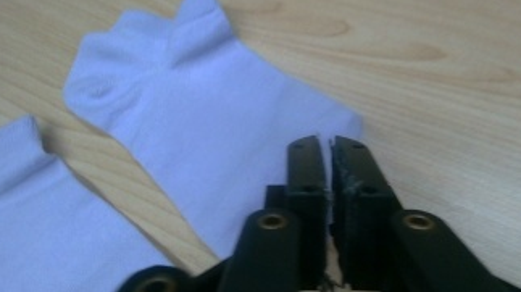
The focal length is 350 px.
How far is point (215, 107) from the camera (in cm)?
17.6
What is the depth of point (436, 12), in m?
0.188
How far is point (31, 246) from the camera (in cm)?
15.7
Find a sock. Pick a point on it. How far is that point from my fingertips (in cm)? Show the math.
Where the fingertips would meet: at (317, 171), depth ≈ 11.2 cm
Sock: at (199, 107), depth ≈ 17.6 cm
Ahead = object depth - fingertip depth = 17.6 - 11.2 = 6.4 cm
Right of the fingertips ≈ -5.4 cm
Down from the fingertips ≈ -2.9 cm
Distance = sqrt(ahead^2 + right^2 + down^2) = sqrt(6.4^2 + (-5.4)^2 + (-2.9)^2) = 8.9 cm
